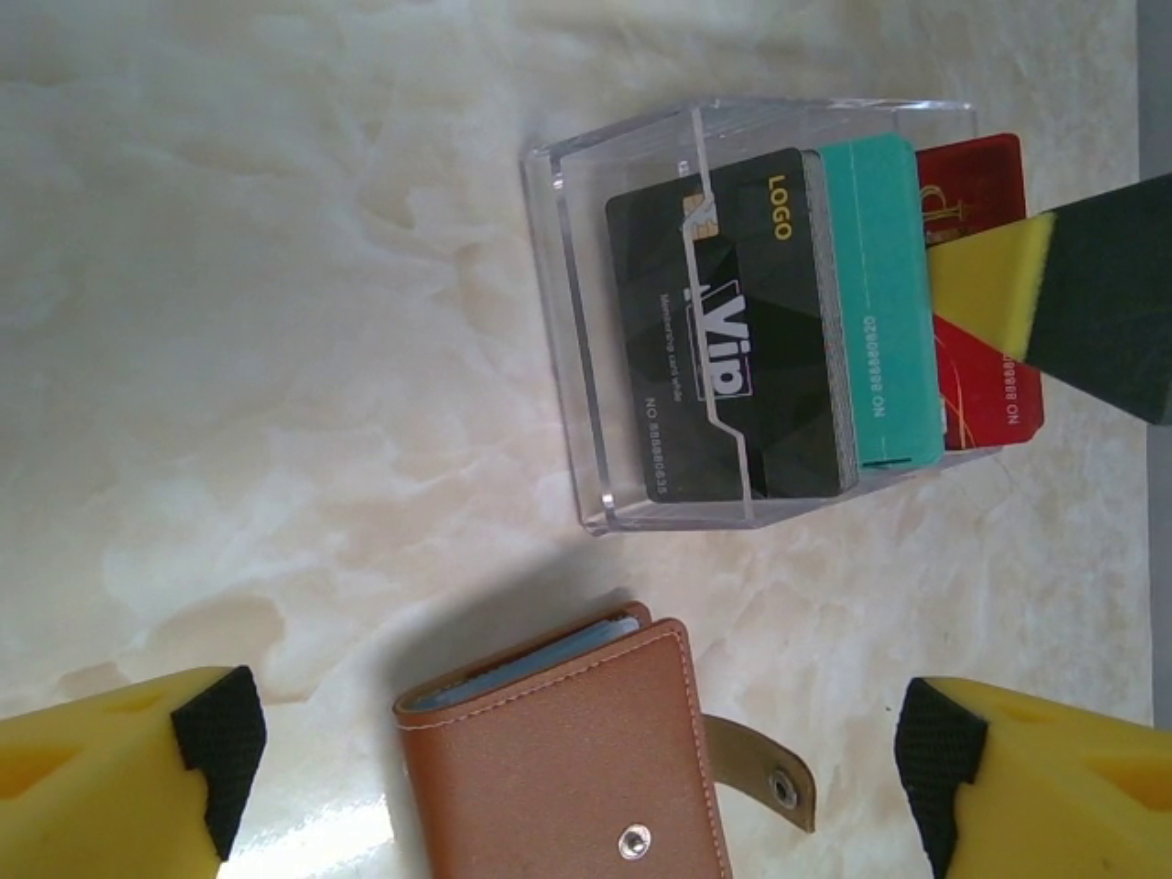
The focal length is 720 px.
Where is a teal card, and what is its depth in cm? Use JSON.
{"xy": [879, 295], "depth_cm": 18.6}
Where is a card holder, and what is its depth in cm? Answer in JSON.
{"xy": [550, 735], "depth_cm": 16.9}
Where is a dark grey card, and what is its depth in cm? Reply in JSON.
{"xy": [733, 330], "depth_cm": 18.6}
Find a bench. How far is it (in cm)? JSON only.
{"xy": [238, 367], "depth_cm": 15.0}
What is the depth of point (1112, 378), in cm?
16.7
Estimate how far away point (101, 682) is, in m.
0.135
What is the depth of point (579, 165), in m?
0.202
